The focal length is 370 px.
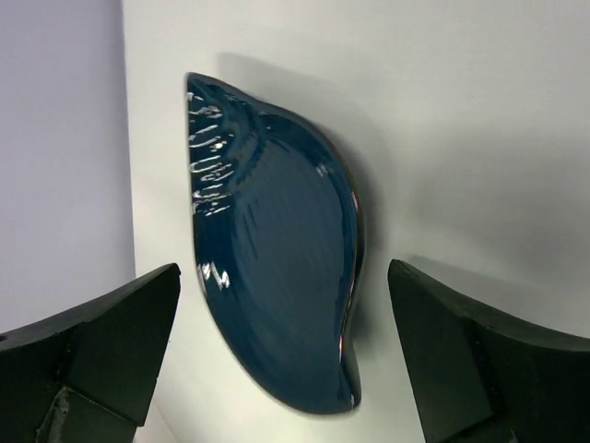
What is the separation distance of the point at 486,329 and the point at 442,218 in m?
0.07

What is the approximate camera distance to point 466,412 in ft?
0.28

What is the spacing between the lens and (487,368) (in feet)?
0.24

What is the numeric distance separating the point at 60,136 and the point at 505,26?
1.402 ft

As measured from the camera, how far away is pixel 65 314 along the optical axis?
0.311 feet

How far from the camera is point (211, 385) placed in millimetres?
326

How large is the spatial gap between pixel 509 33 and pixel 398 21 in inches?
1.78

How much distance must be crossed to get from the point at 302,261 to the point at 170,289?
65 millimetres

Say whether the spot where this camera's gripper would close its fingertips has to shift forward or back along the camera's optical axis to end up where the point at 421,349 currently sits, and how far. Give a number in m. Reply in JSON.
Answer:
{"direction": "back", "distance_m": 0.036}

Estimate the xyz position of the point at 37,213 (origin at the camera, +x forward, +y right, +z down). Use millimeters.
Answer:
(401, -289, -12)

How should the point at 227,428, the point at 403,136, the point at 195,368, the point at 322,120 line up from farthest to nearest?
the point at 195,368, the point at 227,428, the point at 322,120, the point at 403,136

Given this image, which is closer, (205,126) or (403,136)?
(403,136)

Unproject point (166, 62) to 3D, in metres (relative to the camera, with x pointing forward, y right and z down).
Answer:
(0.306, -0.110, -0.137)

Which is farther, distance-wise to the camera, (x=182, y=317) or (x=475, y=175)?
(x=182, y=317)

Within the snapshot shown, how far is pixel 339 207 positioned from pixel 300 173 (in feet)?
0.09

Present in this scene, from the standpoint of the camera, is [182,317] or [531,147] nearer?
[531,147]

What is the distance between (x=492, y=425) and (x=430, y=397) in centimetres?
3.5

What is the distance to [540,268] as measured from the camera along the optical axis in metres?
0.12

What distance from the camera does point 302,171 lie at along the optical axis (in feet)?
0.55

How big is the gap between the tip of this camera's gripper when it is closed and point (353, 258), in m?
0.03

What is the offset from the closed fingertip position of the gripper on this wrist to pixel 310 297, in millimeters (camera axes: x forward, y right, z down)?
(28, 12, 16)

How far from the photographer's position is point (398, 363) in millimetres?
172

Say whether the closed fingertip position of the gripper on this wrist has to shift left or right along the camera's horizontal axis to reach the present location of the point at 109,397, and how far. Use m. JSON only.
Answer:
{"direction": "left", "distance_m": 0.044}

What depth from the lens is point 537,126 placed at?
4.64 inches

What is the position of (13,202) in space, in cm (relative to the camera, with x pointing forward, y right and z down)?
(38.3, -30.2, -2.3)

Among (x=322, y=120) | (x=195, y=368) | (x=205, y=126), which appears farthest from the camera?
(x=195, y=368)

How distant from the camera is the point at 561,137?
0.11 m
